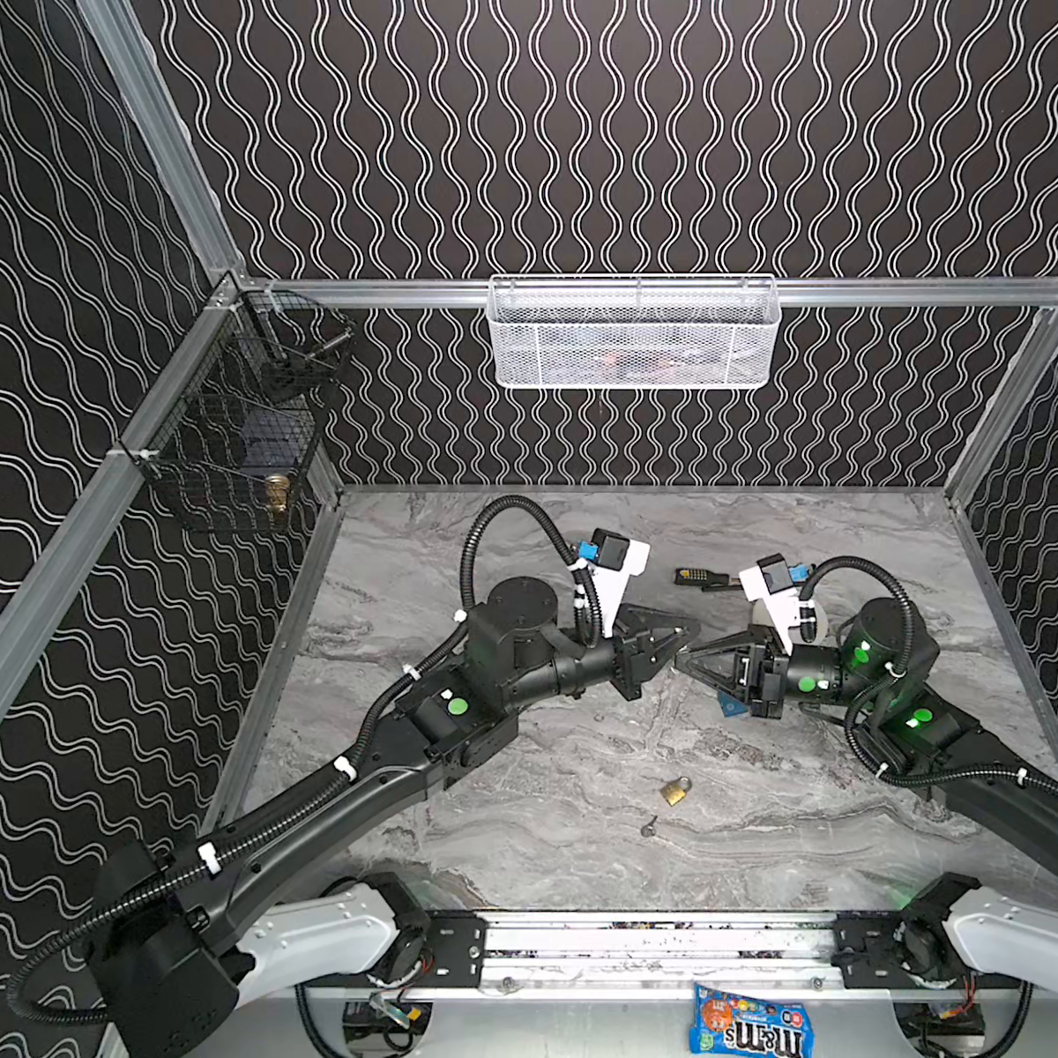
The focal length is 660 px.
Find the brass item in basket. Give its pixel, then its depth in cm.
(278, 485), 82.0 cm
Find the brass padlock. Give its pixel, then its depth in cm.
(674, 792), 86.5 cm
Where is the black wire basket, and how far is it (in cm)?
(234, 434), 94.3 cm
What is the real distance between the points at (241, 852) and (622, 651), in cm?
30.8
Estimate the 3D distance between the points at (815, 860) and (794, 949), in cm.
10.6
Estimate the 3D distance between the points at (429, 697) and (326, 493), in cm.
83.4
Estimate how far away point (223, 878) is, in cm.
41.9
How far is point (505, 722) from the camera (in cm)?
53.7
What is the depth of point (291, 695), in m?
0.963
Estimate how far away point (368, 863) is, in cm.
82.3
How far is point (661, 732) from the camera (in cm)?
92.8
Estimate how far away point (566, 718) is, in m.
0.937
